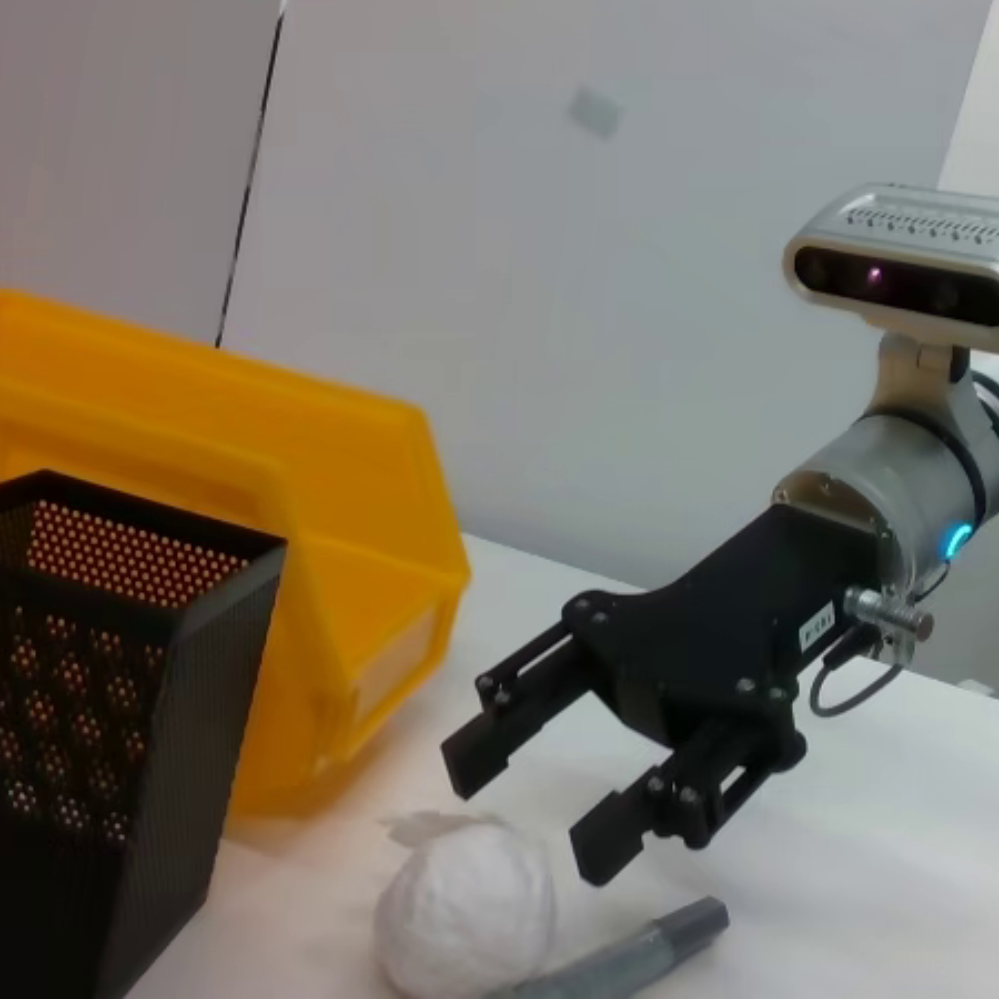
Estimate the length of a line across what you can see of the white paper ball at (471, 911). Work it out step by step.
True size: about 4.8 cm
Edge pixels: (376, 911), (553, 911)
Size in pixels = 553 - 376 = 177 px
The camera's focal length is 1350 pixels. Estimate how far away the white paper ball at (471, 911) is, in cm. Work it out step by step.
Distance from the camera = focal length * true size / size in pixels = 1350 * 4.8 / 177 = 36.6 cm
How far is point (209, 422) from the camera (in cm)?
53.4
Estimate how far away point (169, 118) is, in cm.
76.7
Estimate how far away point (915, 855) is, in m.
0.538
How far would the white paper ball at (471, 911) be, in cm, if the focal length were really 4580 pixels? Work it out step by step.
Distance from the camera = focal length * true size / size in pixels = 4580 * 4.8 / 177 = 124.2 cm
